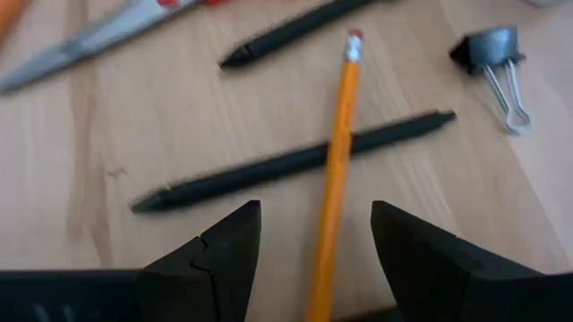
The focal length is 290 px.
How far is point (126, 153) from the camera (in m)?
0.118
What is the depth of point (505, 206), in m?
0.135
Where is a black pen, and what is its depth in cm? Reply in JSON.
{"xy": [185, 193], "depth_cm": 11.1}
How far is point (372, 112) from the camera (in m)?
0.141
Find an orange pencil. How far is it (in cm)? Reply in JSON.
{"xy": [338, 151], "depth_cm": 11.8}
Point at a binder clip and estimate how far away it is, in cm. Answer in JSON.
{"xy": [486, 52], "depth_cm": 14.8}
